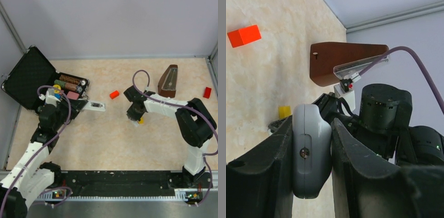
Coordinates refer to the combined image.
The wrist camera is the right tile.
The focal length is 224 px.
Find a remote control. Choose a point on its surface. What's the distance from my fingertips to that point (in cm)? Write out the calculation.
Where the fingertips would meet: pixel (312, 123), depth ≈ 14.9 cm
Remote control: pixel (311, 161), depth ≈ 11.0 cm
Forward = object depth − fingertip depth = 11.0 − 14.9 = -3.9 cm
Right of the fingertips ≈ -0.1 cm
Down from the fingertips ≈ 1.4 cm
Total distance = √(forward² + right² + down²) = √((-3.9)² + (-0.1)² + 1.4²) = 4.1 cm
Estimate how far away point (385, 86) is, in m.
0.32
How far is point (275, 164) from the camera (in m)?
0.07
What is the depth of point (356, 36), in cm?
96.9
